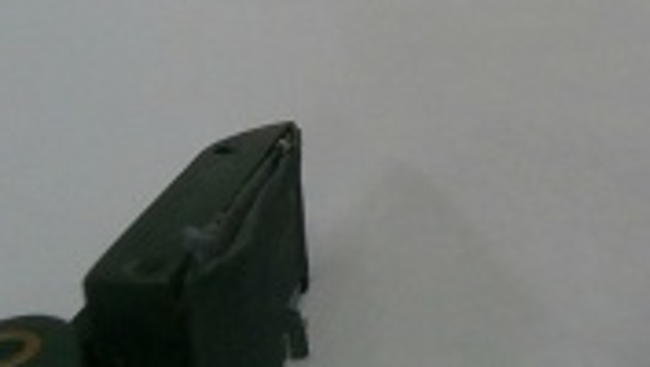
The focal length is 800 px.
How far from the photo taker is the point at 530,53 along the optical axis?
0.12 m

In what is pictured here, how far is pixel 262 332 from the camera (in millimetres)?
78

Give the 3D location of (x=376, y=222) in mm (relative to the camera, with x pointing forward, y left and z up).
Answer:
(112, -7, -5)

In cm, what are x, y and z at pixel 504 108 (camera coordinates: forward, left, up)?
(11.6, -2.7, 1.1)

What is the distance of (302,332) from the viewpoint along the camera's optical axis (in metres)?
0.11

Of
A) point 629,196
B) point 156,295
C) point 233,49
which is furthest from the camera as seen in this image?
point 233,49

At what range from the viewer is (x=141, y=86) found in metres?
0.13

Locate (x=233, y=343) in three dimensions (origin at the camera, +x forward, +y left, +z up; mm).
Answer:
(72, 7, -13)

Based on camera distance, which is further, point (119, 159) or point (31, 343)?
point (119, 159)

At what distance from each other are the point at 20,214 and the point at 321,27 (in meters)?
0.05

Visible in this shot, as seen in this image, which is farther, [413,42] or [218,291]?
[413,42]

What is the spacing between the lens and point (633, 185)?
10.7 cm

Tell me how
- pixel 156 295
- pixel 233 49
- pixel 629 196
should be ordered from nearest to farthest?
1. pixel 156 295
2. pixel 629 196
3. pixel 233 49

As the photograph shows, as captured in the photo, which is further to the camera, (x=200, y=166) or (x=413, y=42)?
(x=413, y=42)

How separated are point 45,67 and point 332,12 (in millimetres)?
45

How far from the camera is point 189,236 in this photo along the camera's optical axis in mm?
69

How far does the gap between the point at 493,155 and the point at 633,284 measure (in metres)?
0.03

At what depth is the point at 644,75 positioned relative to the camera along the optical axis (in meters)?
0.11

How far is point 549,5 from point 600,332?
0.175ft

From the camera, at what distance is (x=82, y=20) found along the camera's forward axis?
0.14 metres

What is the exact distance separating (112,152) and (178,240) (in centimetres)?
6.1

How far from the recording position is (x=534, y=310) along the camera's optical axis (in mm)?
102
